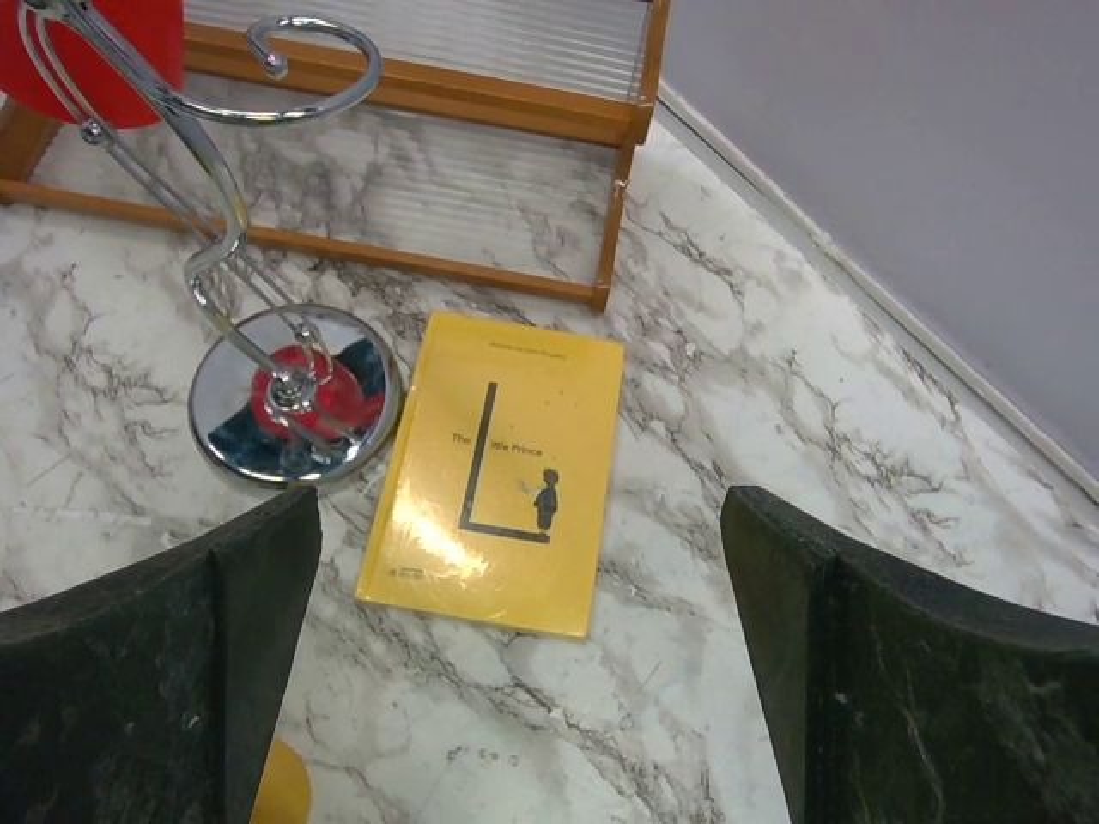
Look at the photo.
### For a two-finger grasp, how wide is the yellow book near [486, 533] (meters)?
About 0.146 m

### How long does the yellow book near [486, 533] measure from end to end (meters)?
About 0.211 m

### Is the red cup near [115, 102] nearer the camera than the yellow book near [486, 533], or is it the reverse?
The red cup

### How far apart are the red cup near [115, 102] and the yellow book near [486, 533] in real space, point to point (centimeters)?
About 30.0 cm

